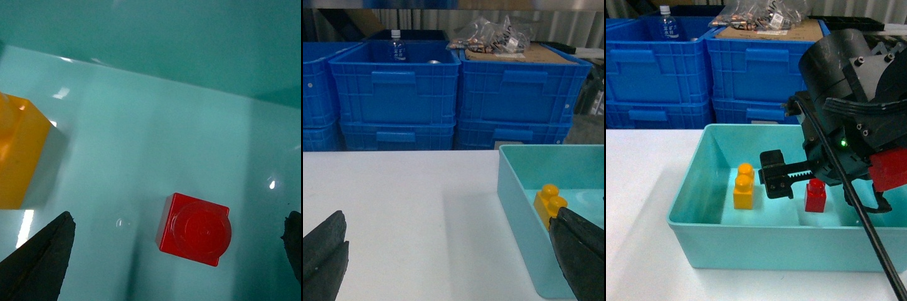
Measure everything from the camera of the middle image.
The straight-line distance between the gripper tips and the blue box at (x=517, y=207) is 30.0 cm.
